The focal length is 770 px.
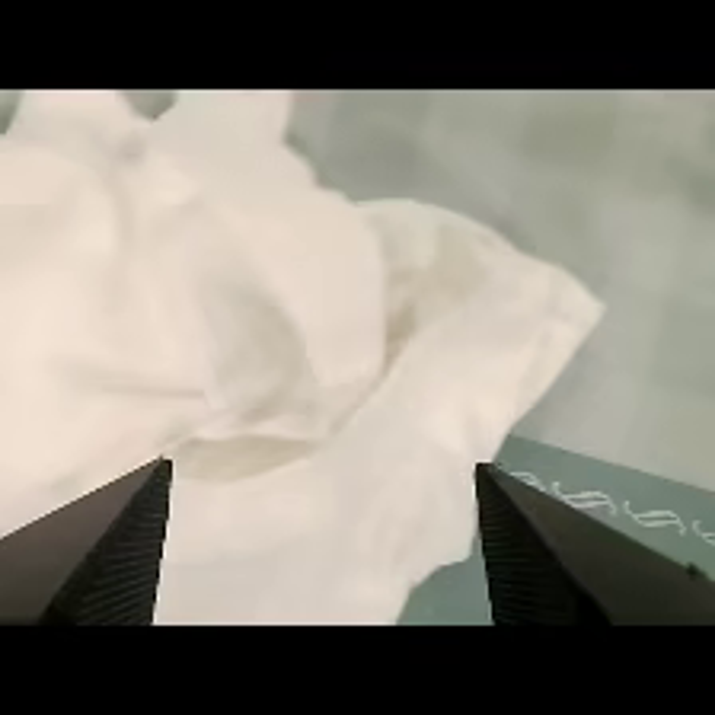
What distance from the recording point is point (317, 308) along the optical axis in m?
0.314

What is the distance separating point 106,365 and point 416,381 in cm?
12.8

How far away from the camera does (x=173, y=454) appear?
1.030 ft

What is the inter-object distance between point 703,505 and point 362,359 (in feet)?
0.573

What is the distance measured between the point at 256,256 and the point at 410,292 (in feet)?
0.215

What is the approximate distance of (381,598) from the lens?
33.1cm

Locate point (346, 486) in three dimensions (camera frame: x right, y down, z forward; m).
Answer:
(0.006, 0.050, 0.326)

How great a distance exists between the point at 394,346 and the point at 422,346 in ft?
0.042

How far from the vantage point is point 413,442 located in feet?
1.080

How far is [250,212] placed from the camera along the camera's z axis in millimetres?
308

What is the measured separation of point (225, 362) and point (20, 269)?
0.086 meters

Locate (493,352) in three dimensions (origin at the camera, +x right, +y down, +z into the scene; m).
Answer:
(0.069, -0.007, 0.332)

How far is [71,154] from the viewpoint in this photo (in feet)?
0.973

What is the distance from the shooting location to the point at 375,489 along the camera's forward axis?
328 millimetres

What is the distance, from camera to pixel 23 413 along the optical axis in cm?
30.3

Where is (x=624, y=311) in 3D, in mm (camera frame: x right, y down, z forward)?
(129, -26, 340)

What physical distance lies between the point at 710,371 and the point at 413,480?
5.72 inches

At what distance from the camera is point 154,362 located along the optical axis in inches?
12.10
